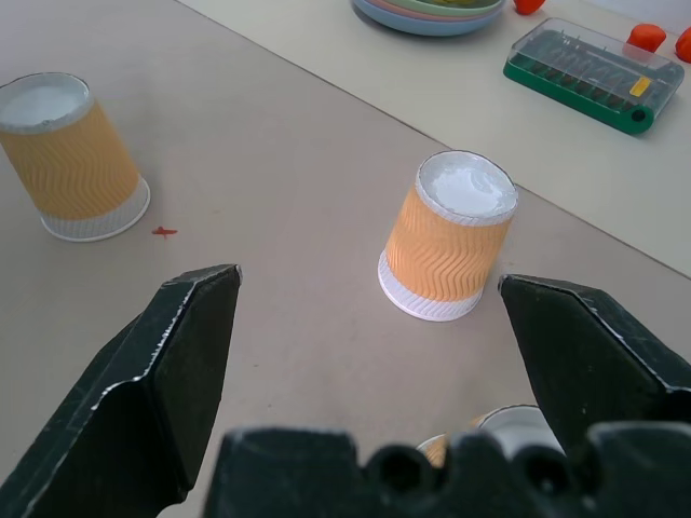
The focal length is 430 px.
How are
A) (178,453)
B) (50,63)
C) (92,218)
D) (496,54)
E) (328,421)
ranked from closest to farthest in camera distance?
(178,453) < (328,421) < (92,218) < (50,63) < (496,54)

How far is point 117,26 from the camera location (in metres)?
0.485

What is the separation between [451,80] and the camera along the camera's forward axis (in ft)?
1.518

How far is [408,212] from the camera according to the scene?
0.801ft

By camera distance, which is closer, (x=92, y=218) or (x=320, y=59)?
(x=92, y=218)

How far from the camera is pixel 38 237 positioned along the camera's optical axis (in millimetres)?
285

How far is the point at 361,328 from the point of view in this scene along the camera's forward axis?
0.266 meters

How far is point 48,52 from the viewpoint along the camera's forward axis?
0.433m

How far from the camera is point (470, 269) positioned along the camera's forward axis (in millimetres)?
243

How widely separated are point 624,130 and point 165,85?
18.04 inches

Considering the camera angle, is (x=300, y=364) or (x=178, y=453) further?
(x=300, y=364)

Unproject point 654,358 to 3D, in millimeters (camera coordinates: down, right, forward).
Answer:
(15, 46, 62)

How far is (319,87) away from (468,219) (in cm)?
27.8

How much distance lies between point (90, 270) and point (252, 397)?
13.8cm

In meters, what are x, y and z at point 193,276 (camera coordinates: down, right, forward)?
(0.004, -0.028, 0.081)

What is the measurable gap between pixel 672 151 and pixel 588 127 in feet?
0.264

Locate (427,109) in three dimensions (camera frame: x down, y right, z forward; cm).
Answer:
(-14.8, 8.7, 42.4)

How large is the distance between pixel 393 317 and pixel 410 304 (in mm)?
14

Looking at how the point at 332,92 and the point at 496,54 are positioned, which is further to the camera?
the point at 496,54

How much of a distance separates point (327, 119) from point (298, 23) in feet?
0.685

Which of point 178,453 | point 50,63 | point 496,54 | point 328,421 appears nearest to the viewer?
point 178,453

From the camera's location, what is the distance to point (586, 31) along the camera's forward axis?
494 millimetres

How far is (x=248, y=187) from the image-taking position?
33.4 centimetres
